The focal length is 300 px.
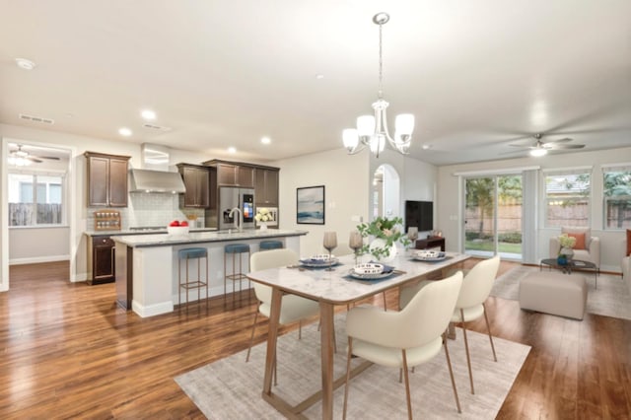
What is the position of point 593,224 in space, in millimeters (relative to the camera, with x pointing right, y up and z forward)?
(5973, -308, 6523)

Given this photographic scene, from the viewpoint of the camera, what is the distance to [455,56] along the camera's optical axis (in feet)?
8.50

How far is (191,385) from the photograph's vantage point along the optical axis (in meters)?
2.20

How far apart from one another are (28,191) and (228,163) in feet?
17.4

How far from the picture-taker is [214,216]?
6.60m

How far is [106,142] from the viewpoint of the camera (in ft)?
18.7

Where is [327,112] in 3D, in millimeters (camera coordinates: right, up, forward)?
(165, 1304, 4070)

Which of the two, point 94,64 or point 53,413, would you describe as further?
point 94,64

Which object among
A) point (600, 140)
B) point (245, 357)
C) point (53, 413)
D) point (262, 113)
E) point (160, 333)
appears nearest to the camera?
point (53, 413)

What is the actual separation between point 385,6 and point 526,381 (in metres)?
2.86

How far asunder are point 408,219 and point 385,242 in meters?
5.13

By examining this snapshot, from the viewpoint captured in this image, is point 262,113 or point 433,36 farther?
point 262,113

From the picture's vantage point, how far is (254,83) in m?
3.17

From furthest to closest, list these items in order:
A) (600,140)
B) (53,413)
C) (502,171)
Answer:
(502,171), (600,140), (53,413)

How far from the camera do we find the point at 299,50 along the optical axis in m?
2.51

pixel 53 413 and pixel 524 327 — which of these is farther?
pixel 524 327

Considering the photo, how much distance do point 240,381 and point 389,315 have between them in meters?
1.35

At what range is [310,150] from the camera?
661 cm

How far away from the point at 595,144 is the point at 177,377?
25.5 ft

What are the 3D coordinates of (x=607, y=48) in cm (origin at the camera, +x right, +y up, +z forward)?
(237, 130, 245)

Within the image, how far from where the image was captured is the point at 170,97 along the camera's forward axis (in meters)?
3.54

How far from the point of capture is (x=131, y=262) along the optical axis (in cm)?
384

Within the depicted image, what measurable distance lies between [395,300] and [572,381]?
2.16 meters
